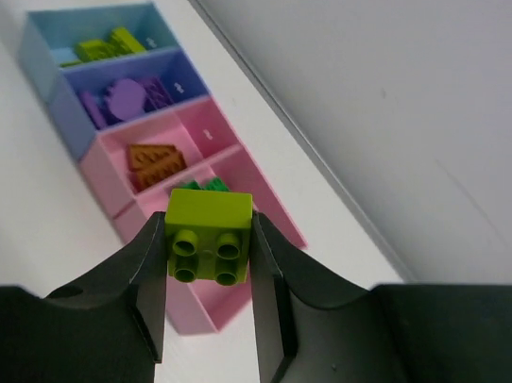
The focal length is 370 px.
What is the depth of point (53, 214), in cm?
37.7
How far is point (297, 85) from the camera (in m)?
0.675
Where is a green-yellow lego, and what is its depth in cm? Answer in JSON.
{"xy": [208, 223], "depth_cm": 13.0}
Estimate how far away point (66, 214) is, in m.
0.384
